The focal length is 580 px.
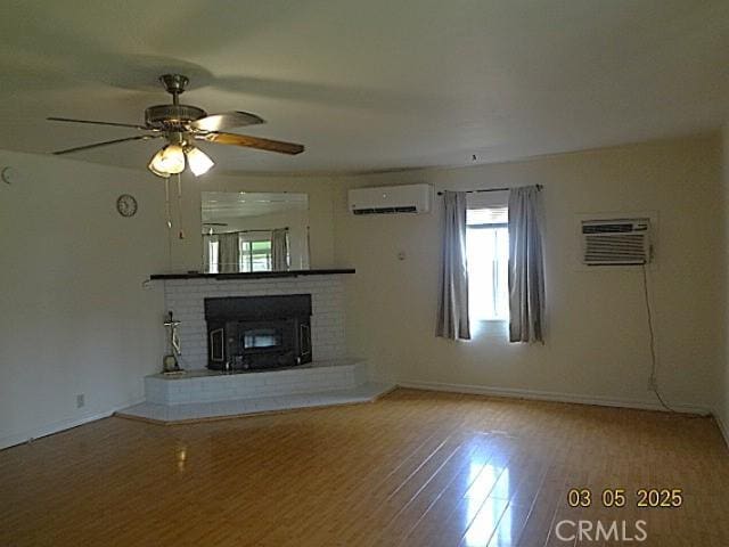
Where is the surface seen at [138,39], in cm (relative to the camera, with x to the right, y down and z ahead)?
(-96, -100, 246)

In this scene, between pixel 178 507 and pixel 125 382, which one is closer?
pixel 178 507

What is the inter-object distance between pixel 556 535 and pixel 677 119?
3.01 metres

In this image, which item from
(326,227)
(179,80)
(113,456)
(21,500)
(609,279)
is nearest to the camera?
(179,80)

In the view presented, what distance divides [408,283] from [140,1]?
177 inches

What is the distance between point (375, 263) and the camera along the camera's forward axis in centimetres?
646

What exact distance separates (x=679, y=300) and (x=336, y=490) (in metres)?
3.42

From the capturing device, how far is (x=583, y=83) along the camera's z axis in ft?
10.6

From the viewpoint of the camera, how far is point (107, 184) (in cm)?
544

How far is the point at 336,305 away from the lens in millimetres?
6602

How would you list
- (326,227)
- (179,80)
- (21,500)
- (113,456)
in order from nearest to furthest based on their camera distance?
(179,80) → (21,500) → (113,456) → (326,227)

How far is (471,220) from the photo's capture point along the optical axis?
5.95 meters

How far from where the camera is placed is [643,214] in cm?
512

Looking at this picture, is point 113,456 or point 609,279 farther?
point 609,279

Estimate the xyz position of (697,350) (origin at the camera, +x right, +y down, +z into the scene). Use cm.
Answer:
(286, 66, 495)

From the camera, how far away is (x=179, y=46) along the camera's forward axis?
2.54 m

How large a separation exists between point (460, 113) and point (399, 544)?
104 inches

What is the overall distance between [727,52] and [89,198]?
4.95 metres

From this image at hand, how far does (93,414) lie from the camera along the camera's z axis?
5.27 m

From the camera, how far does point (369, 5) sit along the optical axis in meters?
2.19

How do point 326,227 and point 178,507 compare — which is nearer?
point 178,507

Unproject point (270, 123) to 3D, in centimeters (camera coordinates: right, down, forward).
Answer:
(-64, -103, 395)

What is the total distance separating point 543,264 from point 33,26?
4543mm
